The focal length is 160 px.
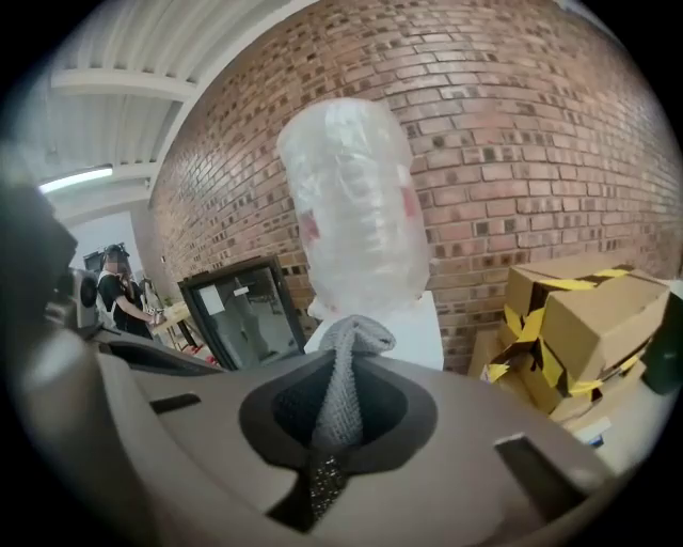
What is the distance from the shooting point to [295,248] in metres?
0.687

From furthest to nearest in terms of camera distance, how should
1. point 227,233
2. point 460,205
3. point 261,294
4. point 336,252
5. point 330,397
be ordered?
point 227,233 > point 261,294 > point 460,205 > point 336,252 > point 330,397

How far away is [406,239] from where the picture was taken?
0.292 meters

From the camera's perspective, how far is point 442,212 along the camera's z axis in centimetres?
45.5

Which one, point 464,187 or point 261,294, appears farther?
point 261,294

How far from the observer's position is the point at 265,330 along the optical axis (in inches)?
24.45

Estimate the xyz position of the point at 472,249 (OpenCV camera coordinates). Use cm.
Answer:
(43.7, -7.3, 45.6)

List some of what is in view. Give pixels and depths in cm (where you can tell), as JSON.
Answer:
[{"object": "person", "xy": [116, 287]}, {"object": "dispenser", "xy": [411, 327]}, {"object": "grey cloth", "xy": [347, 384], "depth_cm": 8.5}]

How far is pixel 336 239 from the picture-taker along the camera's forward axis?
291mm

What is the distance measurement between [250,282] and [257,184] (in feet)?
1.493

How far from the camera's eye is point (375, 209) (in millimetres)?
259

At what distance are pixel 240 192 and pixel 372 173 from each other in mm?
761

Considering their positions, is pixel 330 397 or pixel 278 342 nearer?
pixel 330 397

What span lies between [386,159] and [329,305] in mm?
317

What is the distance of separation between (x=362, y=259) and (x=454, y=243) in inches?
15.27

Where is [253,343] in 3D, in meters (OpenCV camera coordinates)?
(-0.375, 0.304, 0.595)

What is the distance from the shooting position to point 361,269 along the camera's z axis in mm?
302

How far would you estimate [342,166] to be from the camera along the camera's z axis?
0.237 meters
